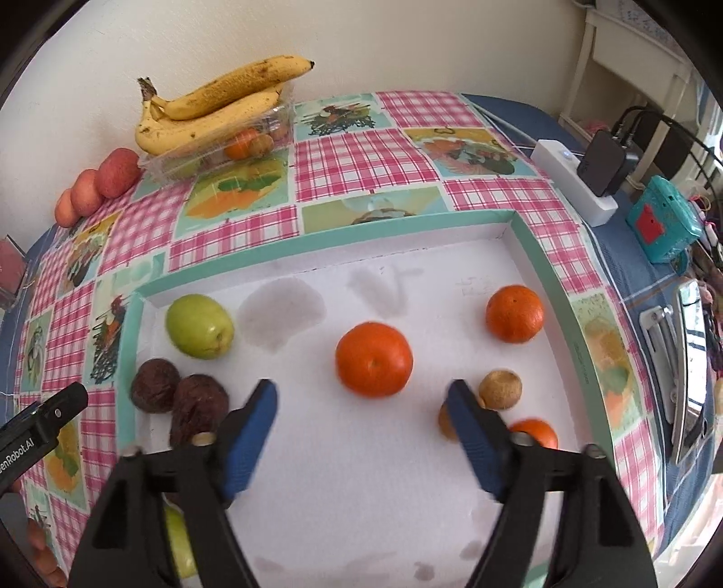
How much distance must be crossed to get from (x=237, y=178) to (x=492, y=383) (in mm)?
283

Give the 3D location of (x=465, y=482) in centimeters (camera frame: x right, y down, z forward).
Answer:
(5.8, 9.5, 12.4)

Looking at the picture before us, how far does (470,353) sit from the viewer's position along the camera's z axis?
0.513ft

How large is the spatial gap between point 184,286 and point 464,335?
19.6cm

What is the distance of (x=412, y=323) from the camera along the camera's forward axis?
0.167 meters

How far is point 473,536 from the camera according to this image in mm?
109

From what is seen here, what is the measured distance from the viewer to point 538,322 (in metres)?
0.135

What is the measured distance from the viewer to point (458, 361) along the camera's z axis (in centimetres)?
15.5

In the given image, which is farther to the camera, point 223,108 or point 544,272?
point 223,108

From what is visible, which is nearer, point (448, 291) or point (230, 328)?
point (230, 328)

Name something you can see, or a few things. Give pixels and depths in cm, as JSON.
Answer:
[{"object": "tray", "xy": [538, 253], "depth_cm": 15.7}, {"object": "orange", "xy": [374, 360], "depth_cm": 12.8}]

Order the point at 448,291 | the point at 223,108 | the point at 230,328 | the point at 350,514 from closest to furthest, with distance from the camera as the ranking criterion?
the point at 350,514, the point at 230,328, the point at 448,291, the point at 223,108

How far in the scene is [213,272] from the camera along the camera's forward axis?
17.0cm

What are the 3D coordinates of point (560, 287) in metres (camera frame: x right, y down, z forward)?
(0.127, -0.015, 0.143)

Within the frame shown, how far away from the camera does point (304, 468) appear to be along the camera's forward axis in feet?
0.437

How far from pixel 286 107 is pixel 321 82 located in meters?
0.164

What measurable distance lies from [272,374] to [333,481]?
72 mm

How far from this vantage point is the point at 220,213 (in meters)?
0.214
